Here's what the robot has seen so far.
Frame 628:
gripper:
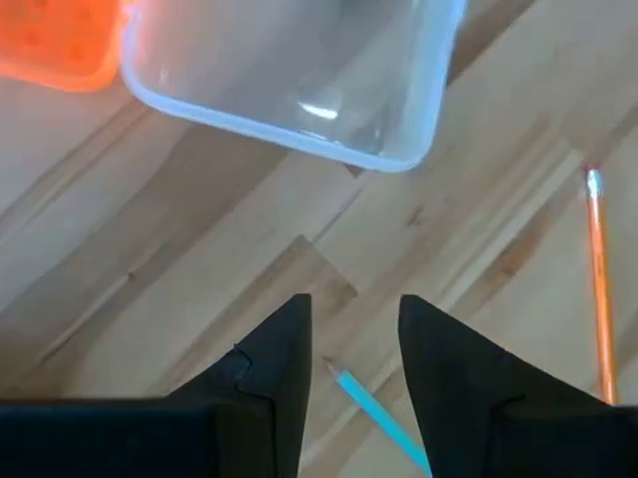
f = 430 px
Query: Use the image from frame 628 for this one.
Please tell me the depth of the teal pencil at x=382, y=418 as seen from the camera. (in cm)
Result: 22.8 centimeters
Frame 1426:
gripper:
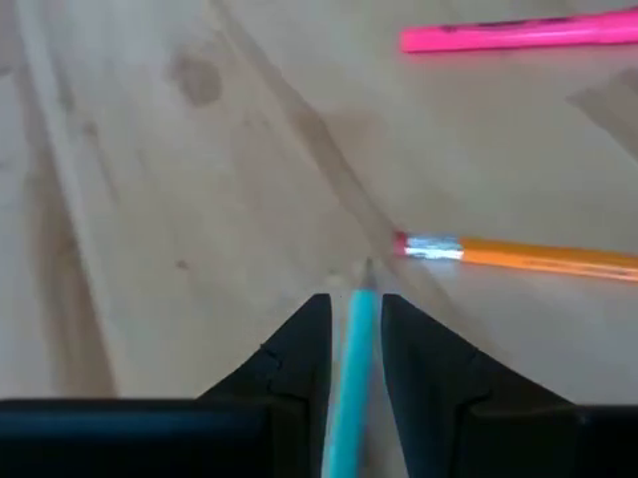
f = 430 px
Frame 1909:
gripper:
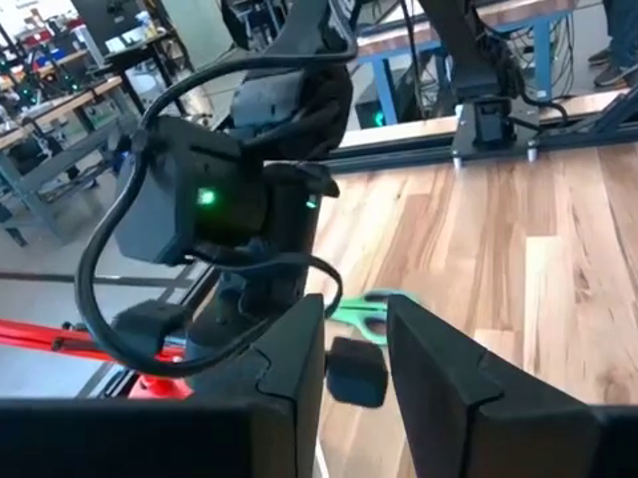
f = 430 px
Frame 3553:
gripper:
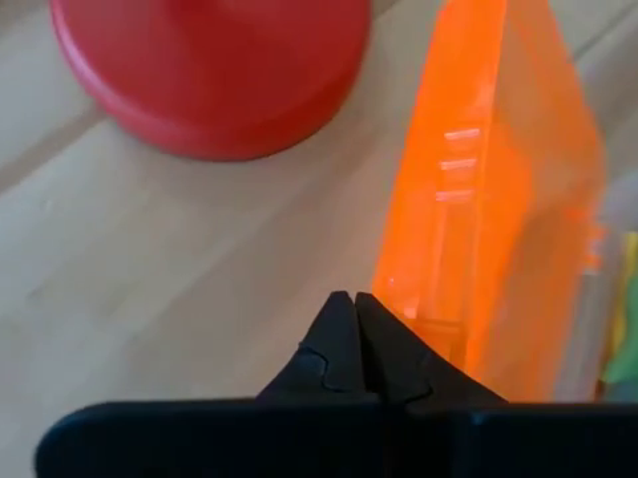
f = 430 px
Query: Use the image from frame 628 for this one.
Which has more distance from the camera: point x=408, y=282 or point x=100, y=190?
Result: Point x=408, y=282
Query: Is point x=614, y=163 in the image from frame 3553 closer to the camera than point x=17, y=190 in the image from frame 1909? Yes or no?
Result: Yes
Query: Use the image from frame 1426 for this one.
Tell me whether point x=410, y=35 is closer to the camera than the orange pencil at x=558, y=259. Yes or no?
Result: No
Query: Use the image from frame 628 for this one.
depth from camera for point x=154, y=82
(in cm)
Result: 19.8 centimeters
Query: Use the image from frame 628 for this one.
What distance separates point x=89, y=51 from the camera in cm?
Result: 19.0 centimeters
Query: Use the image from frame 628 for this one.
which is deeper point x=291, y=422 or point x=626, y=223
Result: Point x=626, y=223
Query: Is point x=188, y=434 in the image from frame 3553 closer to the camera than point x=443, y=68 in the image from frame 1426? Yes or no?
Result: Yes
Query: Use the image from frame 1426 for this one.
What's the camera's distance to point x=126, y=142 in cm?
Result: 17.7 centimeters
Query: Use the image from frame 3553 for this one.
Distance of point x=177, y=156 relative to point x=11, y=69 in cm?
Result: 7.8 centimeters
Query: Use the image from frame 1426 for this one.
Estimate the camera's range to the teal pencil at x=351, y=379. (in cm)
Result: 11.9 centimeters
